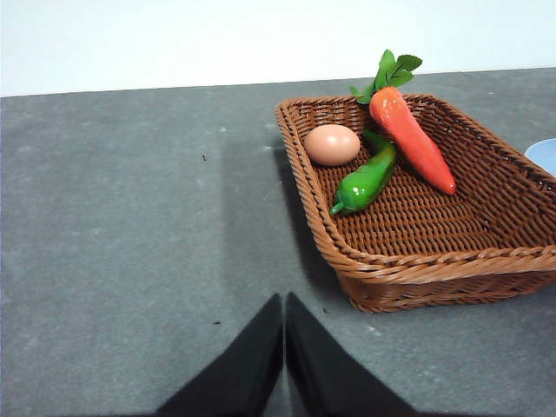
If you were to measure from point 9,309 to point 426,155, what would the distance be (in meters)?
0.371

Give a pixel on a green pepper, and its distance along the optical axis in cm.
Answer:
[367,180], 34.6 cm

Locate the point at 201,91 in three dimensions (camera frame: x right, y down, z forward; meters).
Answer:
(-0.144, -0.203, 0.682)

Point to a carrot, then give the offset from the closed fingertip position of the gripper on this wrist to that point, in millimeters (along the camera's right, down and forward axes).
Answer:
(410, 134), offset (128, -106, 282)

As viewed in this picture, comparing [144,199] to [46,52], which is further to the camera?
[46,52]

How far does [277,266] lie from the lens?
316 millimetres

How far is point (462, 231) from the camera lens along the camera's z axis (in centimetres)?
33.5

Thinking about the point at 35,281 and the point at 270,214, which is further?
the point at 270,214

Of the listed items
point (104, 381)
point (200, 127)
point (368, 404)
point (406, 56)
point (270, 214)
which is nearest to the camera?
point (368, 404)

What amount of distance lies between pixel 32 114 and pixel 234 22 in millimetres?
344

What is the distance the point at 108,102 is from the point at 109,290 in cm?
43.6

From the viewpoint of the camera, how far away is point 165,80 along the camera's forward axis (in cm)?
69.2

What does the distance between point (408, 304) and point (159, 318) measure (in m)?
0.170

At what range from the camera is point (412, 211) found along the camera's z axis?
14.10 inches

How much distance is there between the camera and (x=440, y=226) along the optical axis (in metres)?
0.340

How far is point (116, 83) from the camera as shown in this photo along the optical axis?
0.679 metres

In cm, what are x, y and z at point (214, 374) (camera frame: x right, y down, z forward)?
(-1.4, 3.2, 7.7)

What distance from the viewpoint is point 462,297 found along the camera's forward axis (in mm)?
270

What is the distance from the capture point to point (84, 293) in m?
0.291
